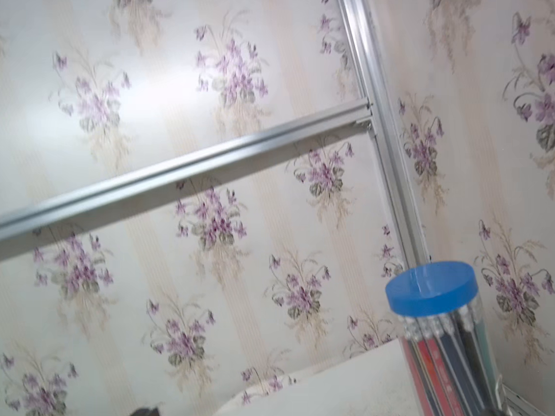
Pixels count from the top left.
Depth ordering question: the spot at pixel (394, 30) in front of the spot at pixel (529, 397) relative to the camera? No.
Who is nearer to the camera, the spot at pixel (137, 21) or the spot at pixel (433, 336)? Going with the spot at pixel (433, 336).
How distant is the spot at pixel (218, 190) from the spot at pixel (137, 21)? Somewhere around 27.5 cm.
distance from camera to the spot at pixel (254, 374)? Approximately 60.6 cm.
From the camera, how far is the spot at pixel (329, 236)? The depth is 61.0 cm.
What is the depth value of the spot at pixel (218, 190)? It's about 59.5 cm away.
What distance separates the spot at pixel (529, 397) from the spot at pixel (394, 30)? Around 52.0 cm.
